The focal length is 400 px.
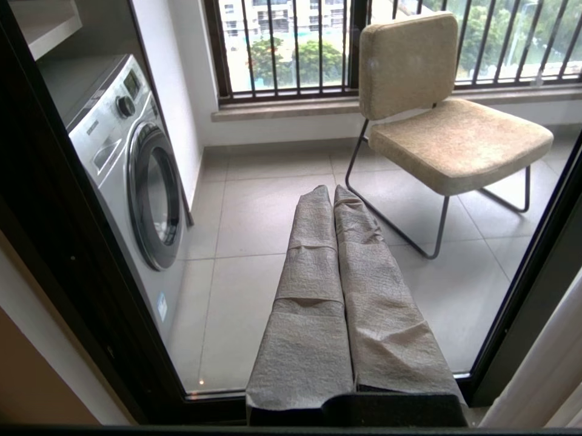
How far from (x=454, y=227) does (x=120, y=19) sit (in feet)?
5.26

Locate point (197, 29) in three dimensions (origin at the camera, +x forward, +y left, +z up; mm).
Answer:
(2002, 472, 950)

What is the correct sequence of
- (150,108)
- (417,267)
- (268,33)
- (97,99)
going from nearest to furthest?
(97,99)
(150,108)
(417,267)
(268,33)

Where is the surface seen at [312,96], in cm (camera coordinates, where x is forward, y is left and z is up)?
(239.5, -13.1, 73.4)

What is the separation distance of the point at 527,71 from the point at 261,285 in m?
2.06

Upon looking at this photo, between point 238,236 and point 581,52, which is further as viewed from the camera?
point 581,52

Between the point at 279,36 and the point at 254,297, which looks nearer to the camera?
the point at 254,297

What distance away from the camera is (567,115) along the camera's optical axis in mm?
2383

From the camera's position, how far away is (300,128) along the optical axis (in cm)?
236.3

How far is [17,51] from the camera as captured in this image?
0.50m

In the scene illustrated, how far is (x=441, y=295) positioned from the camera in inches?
60.74

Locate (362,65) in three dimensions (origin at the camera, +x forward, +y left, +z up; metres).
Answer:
(1.692, -0.309, 0.653)

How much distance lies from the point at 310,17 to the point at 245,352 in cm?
170.3

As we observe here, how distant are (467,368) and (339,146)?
4.985ft

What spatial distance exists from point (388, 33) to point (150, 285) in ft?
4.45

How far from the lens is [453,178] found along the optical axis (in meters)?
1.43

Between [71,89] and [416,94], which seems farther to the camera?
[416,94]

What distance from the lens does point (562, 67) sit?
2.31 m

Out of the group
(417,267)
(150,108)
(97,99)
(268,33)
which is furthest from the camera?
(268,33)

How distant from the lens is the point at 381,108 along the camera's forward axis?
178.5cm

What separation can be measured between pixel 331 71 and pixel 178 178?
124.0 cm

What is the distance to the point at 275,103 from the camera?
2.33 metres

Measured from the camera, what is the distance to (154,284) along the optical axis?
1274 mm
